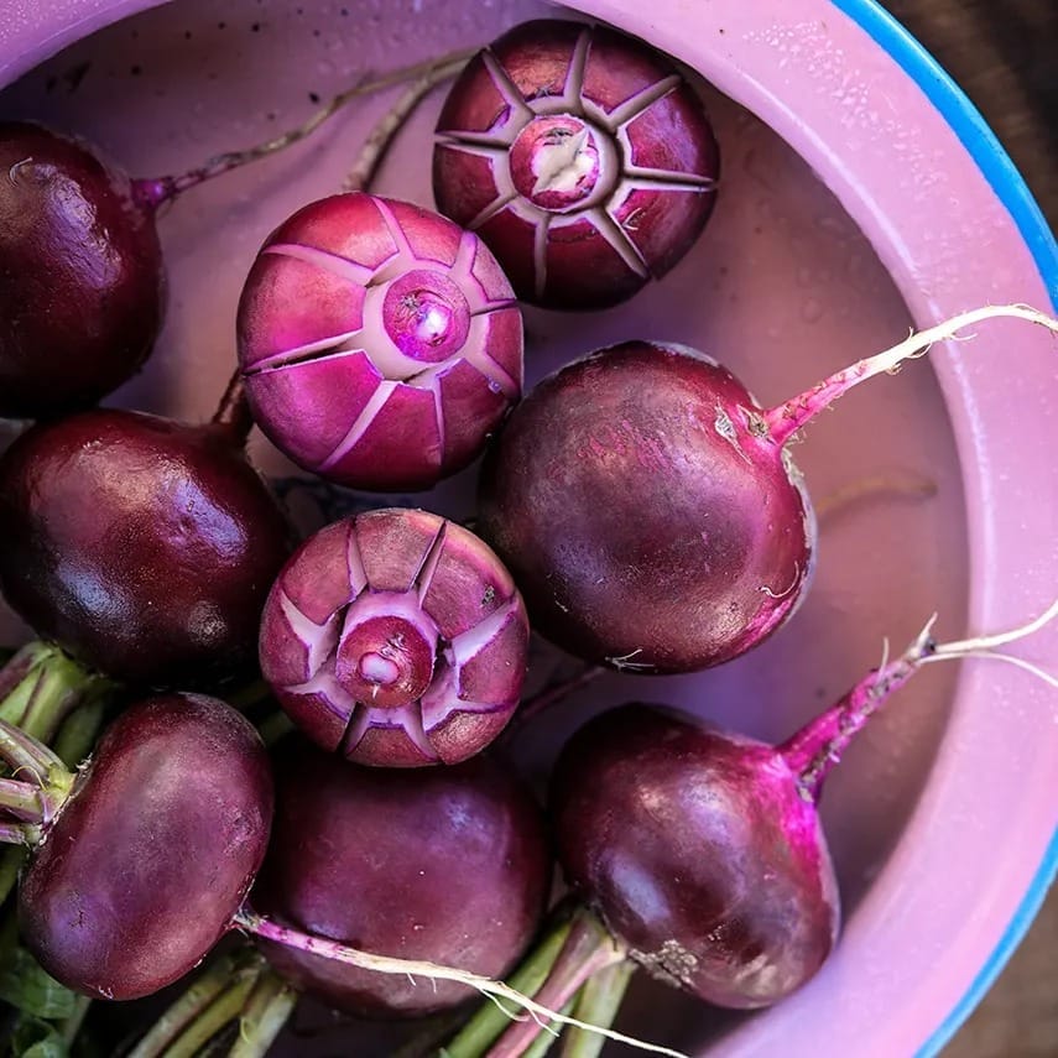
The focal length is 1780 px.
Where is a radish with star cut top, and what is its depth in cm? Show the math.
Pixel: (379, 343)
Endpoints: (307, 207), (448, 474)
Span in pixels = √((448 − 307)² + (474 − 207)²) = 302 px
True span ≈ 3.6 cm
Distance from the camera = focal length × true span ÷ span in pixels = 1780 × 3.6 ÷ 302 = 21.2 cm
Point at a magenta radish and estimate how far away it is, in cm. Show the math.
Pixel: (407, 874)
Endpoints: (261, 869), (548, 879)
Span in pixels = √((548 − 261)² + (879 − 869)²) = 287 px
True span ≈ 3.7 cm
Distance from the camera = focal length × true span ÷ span in pixels = 1780 × 3.7 ÷ 287 = 22.9 cm
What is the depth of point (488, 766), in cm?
23.4
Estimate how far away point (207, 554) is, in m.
0.222
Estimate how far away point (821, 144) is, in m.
0.229
